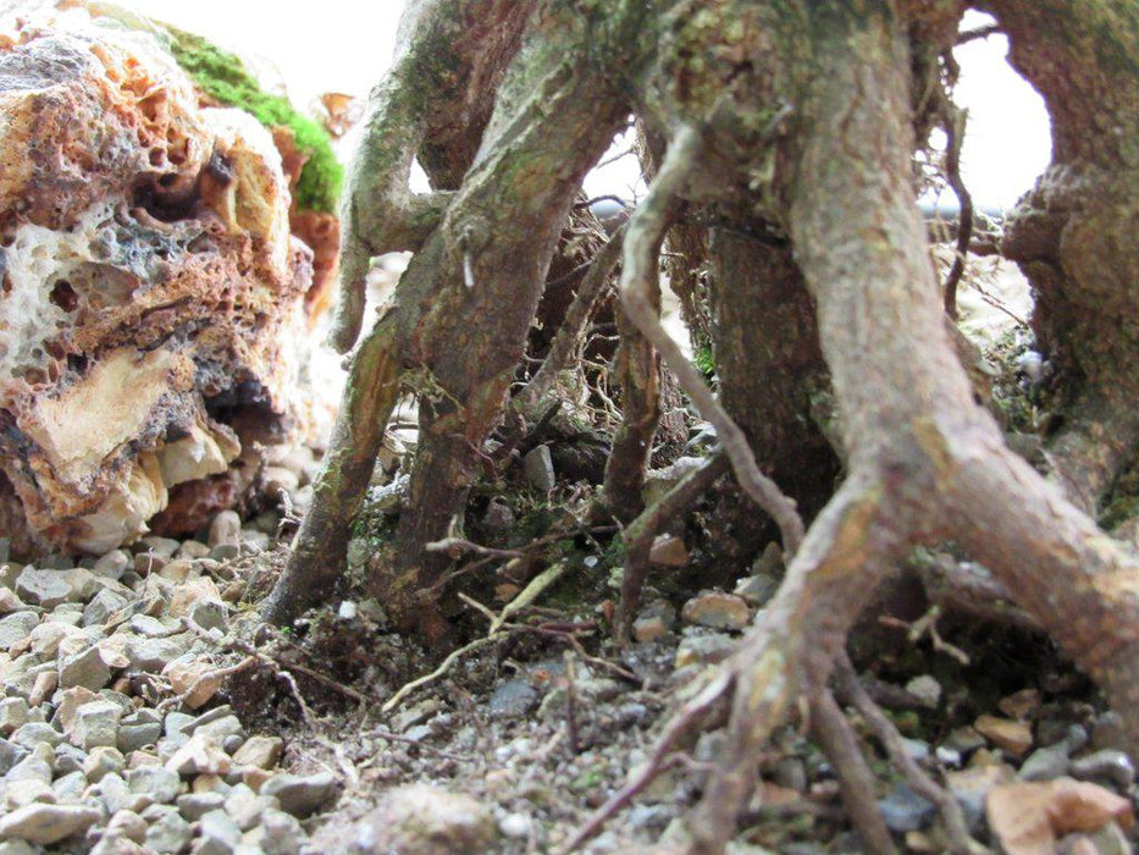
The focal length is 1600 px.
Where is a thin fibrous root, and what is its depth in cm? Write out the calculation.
Location: (668, 348)
Opposite edges: (650, 187), (789, 553)
Apparent size = √((789 − 650)² + (553 − 187)²) = 392 px
Actual size ≈ 4.6 cm
Distance = focal length × actual size / apparent size = 1600 × 4.6 / 392 = 18.8 cm
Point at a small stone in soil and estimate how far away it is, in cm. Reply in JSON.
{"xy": [717, 611], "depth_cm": 21.7}
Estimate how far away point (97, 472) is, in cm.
29.8
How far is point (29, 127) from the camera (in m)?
0.271
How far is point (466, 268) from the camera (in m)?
0.221
